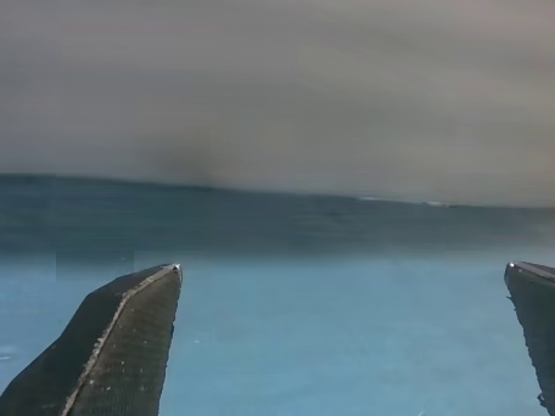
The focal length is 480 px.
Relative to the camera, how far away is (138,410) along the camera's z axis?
3.12 inches

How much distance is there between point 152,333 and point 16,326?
0.26 meters

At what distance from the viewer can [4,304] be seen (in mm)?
320

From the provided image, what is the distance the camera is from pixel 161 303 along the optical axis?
9.5 cm

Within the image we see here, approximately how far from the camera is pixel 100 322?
72 mm

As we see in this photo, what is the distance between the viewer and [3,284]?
1.133ft

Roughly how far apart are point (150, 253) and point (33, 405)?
37.4cm

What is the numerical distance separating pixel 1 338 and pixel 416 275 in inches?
13.71

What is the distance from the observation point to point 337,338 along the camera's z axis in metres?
0.34

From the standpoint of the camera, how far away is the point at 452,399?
0.29m

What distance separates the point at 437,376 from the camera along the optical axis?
0.31 metres

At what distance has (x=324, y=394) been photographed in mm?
276

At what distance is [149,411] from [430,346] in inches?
11.72

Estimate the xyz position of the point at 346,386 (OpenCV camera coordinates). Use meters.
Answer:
(0.043, 0.111, 0.287)

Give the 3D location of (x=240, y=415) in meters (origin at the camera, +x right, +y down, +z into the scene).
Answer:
(-0.020, 0.112, 0.251)

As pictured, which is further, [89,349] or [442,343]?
[442,343]

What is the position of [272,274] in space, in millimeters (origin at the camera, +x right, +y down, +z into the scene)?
(-4, 60, 420)
